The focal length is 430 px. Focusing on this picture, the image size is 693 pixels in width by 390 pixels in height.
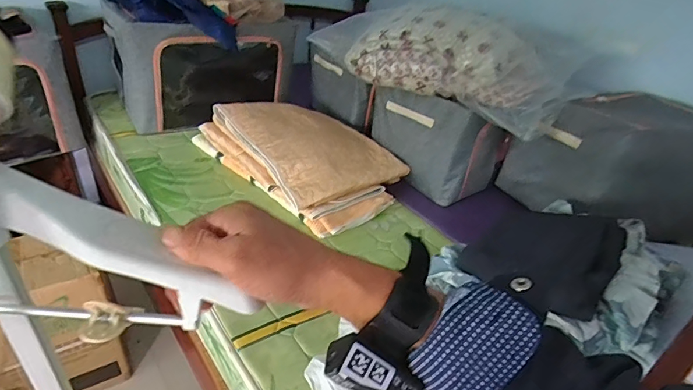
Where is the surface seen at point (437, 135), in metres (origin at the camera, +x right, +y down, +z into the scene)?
(0.257, -0.167, 1.228)

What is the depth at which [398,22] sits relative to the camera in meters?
1.221

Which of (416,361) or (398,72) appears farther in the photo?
(398,72)

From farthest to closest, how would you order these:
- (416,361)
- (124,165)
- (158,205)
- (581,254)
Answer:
(124,165) → (158,205) → (581,254) → (416,361)

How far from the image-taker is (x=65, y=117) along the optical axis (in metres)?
1.411

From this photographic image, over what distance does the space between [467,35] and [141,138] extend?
1.080 meters

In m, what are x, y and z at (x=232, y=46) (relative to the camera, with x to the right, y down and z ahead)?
(-0.377, -0.490, 1.432)

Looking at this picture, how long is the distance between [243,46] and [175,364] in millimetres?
1084

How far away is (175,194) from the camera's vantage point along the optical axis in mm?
1205

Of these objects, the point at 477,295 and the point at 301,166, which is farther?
the point at 301,166

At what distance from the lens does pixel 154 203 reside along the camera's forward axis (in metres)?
1.164

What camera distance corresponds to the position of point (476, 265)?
85.8 cm

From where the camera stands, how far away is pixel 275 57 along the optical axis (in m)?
1.542

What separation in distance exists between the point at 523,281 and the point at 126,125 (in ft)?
4.968

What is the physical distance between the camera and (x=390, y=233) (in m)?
1.205

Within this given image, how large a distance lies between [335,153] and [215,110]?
0.419 metres

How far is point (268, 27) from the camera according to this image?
57.53 inches

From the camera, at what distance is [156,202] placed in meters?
1.164

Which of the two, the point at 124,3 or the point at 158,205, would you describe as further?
the point at 124,3

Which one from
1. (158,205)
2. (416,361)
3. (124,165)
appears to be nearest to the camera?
(416,361)

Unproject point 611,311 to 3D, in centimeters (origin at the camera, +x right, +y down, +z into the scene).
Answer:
(46.7, 20.6, 76.8)

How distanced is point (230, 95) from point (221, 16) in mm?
276
